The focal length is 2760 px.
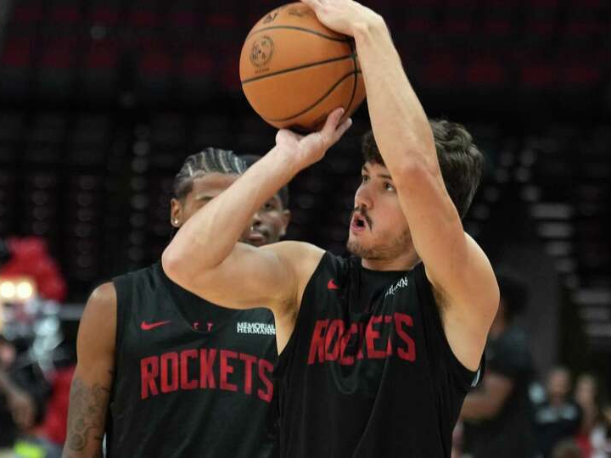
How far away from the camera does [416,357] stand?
5881mm

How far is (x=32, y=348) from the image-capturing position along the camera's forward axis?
28.7 m

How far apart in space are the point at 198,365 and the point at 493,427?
265 inches

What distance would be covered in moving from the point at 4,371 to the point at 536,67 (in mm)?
17886

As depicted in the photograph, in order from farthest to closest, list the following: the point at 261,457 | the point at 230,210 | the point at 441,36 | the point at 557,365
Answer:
the point at 441,36
the point at 557,365
the point at 261,457
the point at 230,210

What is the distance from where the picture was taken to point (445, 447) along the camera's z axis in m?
5.97

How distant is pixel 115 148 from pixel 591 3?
6.98 meters

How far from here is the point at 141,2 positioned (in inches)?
1481

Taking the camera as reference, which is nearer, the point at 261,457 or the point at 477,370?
the point at 477,370

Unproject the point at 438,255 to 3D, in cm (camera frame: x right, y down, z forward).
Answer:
(28, 6, 577)

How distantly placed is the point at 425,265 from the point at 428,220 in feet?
0.69

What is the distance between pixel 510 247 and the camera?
33.4 metres

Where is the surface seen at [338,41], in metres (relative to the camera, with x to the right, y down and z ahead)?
(0.07, -0.41, 6.00)

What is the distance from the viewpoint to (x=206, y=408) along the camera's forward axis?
7.35 metres

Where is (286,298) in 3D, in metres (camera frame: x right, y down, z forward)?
(-0.04, 0.16, 6.15)

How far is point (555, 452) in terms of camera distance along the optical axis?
18.3 metres

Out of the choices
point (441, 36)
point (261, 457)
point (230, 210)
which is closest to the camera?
point (230, 210)

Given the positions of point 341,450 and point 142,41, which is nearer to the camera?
point 341,450

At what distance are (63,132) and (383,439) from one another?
30676mm

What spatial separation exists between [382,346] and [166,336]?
171 cm

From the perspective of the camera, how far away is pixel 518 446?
45.9ft

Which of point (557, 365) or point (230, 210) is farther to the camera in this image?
point (557, 365)

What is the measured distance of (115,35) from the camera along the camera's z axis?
3718 cm
